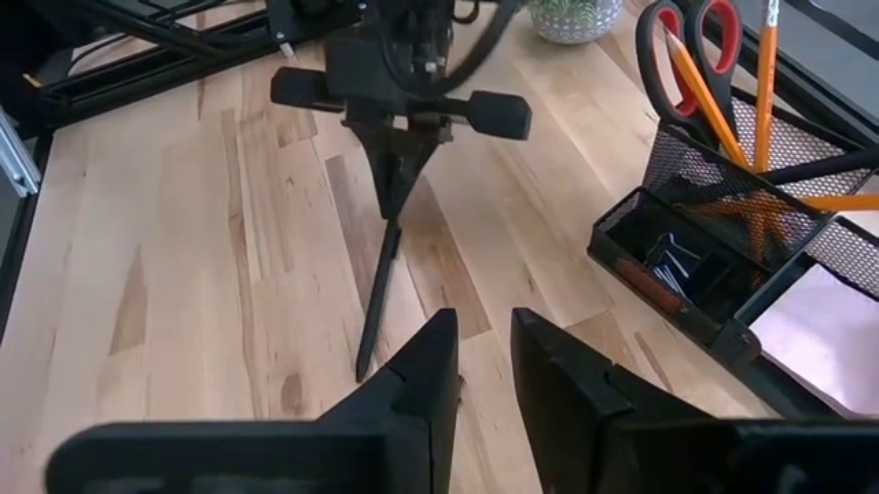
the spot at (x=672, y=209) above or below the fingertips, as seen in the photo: Above.
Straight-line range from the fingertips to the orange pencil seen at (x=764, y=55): 25 cm.
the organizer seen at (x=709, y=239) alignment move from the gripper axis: Right: 16 cm, then down: 4 cm.
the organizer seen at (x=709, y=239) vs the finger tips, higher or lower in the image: Higher.
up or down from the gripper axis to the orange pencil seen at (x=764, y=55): Up.
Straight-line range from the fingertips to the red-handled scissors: 24 cm.
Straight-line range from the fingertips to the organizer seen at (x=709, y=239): 25 cm.
